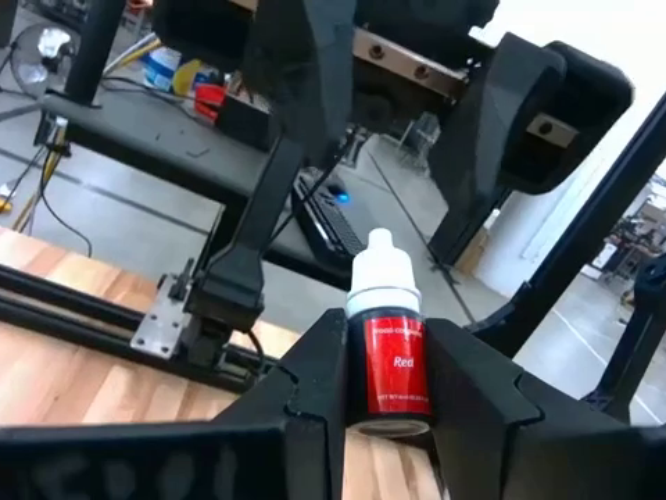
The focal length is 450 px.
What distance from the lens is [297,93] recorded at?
0.137m

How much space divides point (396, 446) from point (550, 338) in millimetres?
3432

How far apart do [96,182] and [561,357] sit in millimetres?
3450

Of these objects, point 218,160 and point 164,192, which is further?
point 164,192

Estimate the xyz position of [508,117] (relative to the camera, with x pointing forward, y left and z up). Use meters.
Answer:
(0.148, -0.059, 0.044)

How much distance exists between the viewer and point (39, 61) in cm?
316.8

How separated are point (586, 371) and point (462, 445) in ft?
12.792

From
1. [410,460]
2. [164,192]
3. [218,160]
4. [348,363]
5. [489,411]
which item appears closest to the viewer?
[489,411]

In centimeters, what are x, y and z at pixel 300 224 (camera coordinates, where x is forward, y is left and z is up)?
(103.4, 7.4, 5.8)

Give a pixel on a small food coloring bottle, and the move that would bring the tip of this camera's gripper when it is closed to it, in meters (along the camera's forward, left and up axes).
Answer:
(386, 353), offset (-0.014, 0.003, -0.002)

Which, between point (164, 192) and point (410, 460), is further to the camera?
point (164, 192)

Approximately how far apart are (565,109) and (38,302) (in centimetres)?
61.2

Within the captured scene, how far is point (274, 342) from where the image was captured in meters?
0.712

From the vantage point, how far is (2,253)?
60.6 cm

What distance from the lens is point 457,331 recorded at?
0.093 m

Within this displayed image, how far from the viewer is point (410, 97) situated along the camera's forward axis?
0.192 m

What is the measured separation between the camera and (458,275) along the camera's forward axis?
4.152m

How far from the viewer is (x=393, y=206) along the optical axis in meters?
4.996
